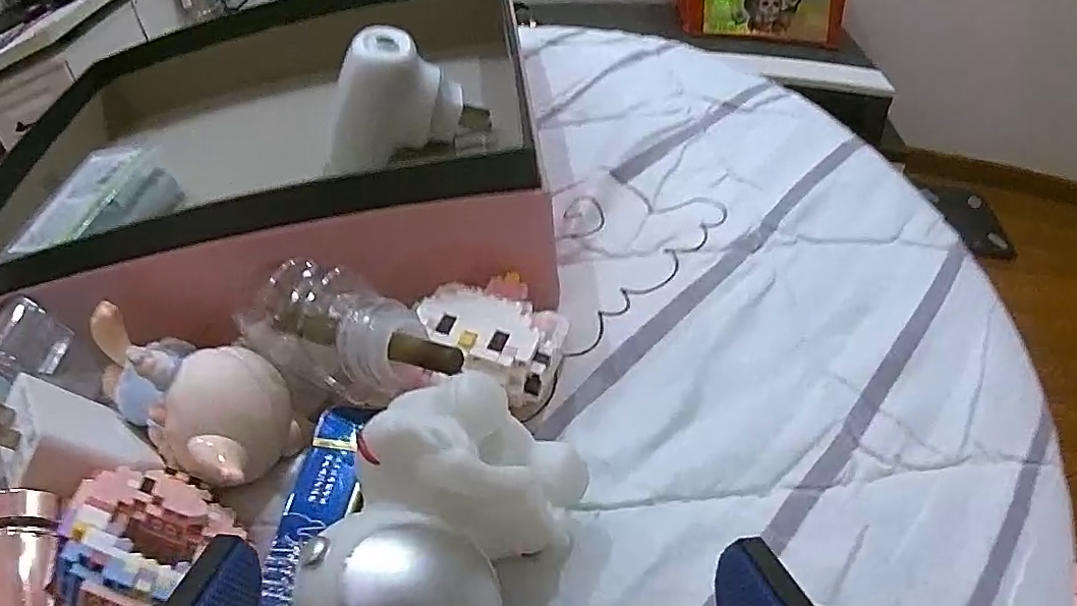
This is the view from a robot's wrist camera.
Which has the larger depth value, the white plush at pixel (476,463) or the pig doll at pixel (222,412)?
The pig doll
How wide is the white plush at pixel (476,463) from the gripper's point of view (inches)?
About 1.2 inches
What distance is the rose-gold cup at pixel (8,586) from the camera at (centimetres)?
About 12.2 centimetres
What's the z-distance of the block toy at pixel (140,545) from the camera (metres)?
About 0.134 metres
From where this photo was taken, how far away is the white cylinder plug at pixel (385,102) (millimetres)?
About 233 millimetres
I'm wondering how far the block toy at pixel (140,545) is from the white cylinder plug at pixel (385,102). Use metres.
About 0.186 metres
